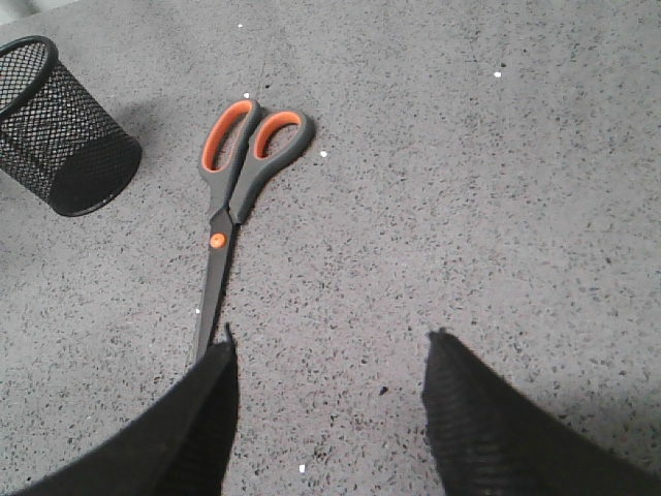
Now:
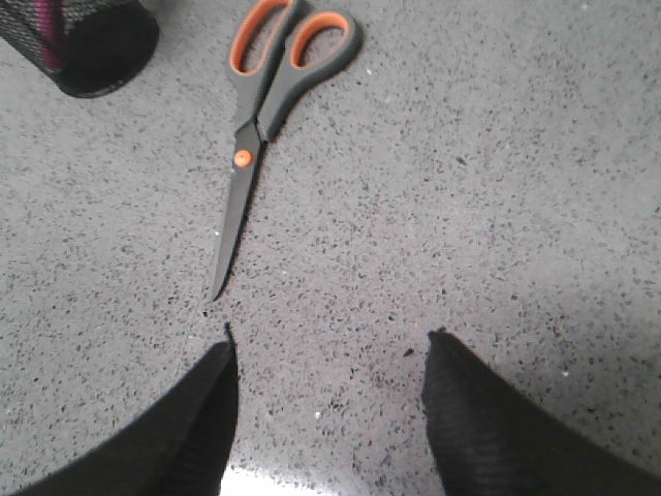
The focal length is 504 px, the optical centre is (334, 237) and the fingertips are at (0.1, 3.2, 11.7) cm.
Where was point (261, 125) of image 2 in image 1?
[232, 210]
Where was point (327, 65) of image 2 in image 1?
[286, 153]
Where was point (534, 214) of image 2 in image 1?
[480, 247]
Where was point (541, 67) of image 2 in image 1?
[468, 127]
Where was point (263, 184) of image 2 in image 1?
[238, 261]
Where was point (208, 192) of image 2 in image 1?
[188, 276]
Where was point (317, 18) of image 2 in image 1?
[274, 117]
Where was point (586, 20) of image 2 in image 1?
[499, 84]
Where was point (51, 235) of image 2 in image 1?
[45, 338]
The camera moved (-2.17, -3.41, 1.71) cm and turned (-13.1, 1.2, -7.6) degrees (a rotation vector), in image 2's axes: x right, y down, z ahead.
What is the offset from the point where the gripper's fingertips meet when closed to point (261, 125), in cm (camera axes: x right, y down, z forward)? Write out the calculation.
Same point in image 1: (232, 210)
Lens distortion: small
Corrected for the turn = (232, 210) rotated by (13.1, -1.2, 7.6) degrees = (229, 76)
Shift in y = 76 - 125 = -49 px
Pixels from centre = 76 - 237 = -161 px
Depth = (focal length * move down - pixels from centre * move ahead) / shift = (504 * (-3.41) - (-161) * 1.71) / (-49) = (-1718.64 - (-275.31)) / (-49) = -1443.33 / (-49) = 29.5 cm
Right of the camera = (x - centre x) * depth / focal length = (261 - 334) * 29.5 / 504 = -4.3 cm
Down from the camera = (y - centre y) * depth / focal length = (125 - 237) * 29.5 / 504 = -6.6 cm
Offset = (right, down, depth) - fingertips = (-4.3, -6.6, 29.5) - (0.1, 3.2, 11.7) = (-4.4, -9.8, 17.8) cm
Is that point where the fingertips would close? no
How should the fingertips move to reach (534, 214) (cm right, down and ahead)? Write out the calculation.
Same point in image 1: (480, 247)
Lens distortion: small
Corrected for the turn = (480, 247) rotated by (13.1, -1.2, 7.6) degrees = (476, 150)
Shift in y = 150 - 214 = -64 px
Pixels from centre = 150 - 237 = -87 px
Depth = (focal length * move down - pixels from centre * move ahead) / shift = (504 * (-3.41) - (-87) * 1.71) / (-64) = (-1718.64 - (-148.77)) / (-64) = -1569.87 / (-64) = 24.5 cm
Right of the camera = (x - centre x) * depth / focal length = (534 - 334) * 24.5 / 504 = 9.7 cm
Down from the camera = (y - centre y) * depth / focal length = (214 - 237) * 24.5 / 504 = -1.1 cm
Offset = (right, down, depth) - fingertips = (9.7, -1.1, 24.5) - (0.1, 3.2, 11.7) = (9.6, -4.3, 12.8) cm
Is that point where the fingertips would close? no
